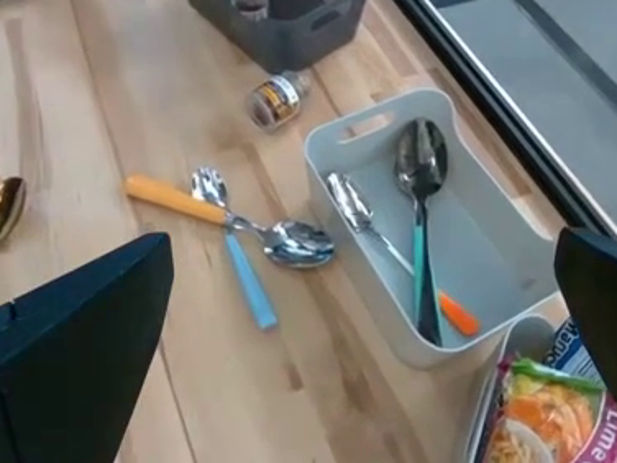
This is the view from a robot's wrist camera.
[request] To make space for a caption beside the blue handle at pixel (255, 294), away from the yellow handle at pixel (145, 189), should the image be padded on the left or right edge?
[reply] Right
[request] Which side of the blue handle at pixel (255, 294) is the yellow handle at pixel (145, 189) not on, right or left?
[reply] Right
[request] When handing tools across in bottom-to-top image order, which of the yellow handle at pixel (145, 189) or the blue handle at pixel (255, 294) passes over first?
[reply] The blue handle
[request] To put the light grey utensil bin at pixel (488, 252) at the image centre by turning the camera, should the camera turn left or right?
[reply] Right
